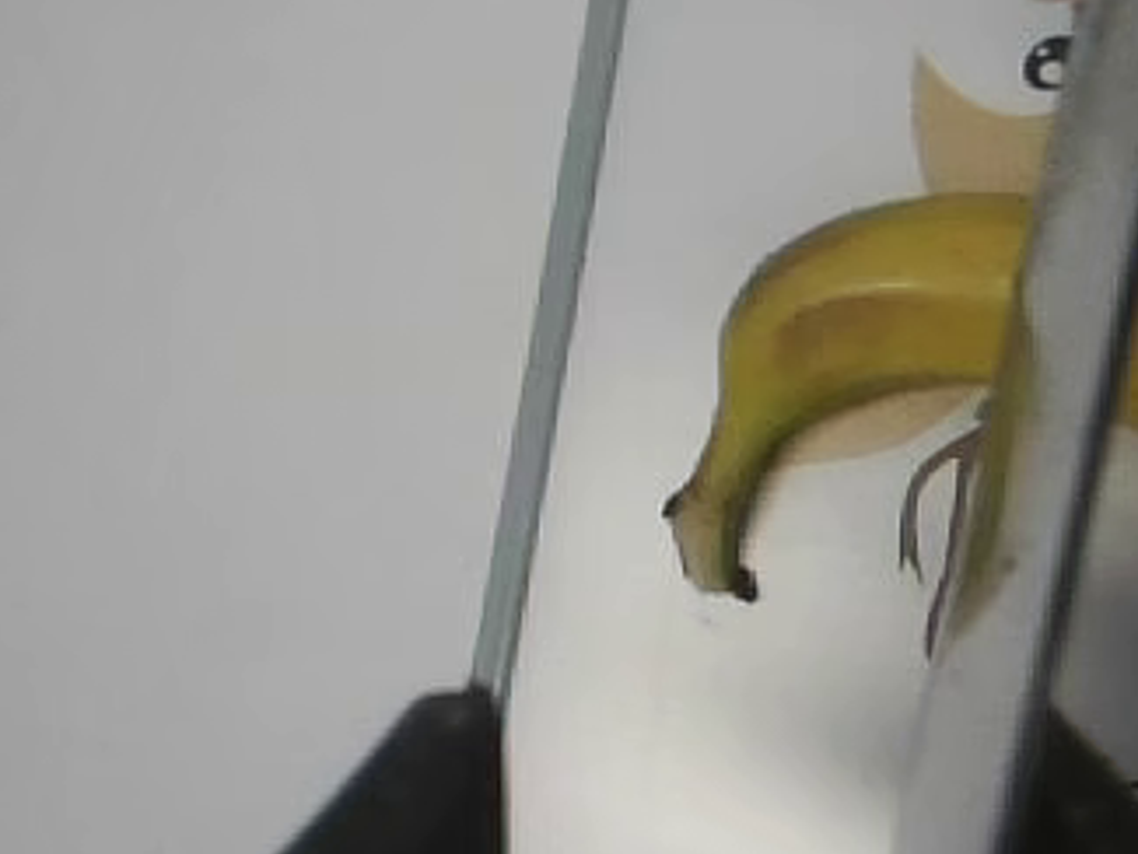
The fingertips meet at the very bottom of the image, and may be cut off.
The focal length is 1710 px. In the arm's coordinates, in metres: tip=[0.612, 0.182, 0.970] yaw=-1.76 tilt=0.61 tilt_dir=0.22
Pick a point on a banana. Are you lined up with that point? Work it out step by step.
Banana: pixel (887, 302)
Where the gripper would land if lowered vertically: (1006, 763)
Gap right in the image ≈ -0.013 m
Gap up in the image ≈ 0.075 m
Image right, in the arm's axes = (cos(yaw), sin(yaw)) = (cos(-1.76), sin(-1.76)) = (-0.188, -0.982)
Image up, in the arm's axes = (-sin(yaw), cos(yaw)) = (0.982, -0.188)
Move = gap right × image right + gap up × image up = -0.013 × (-0.188, -0.982) + 0.075 × (0.982, -0.188) = (0.076, -0.001) m
Target = tip + move = (0.612, 0.182) + (0.076, -0.001) = (0.688, 0.181) m
Distance to move = √(0.076² + (-0.001)²) = 0.076 m
Lined up (within 0.02 m)? 0.076 ≥ 0.02, so no
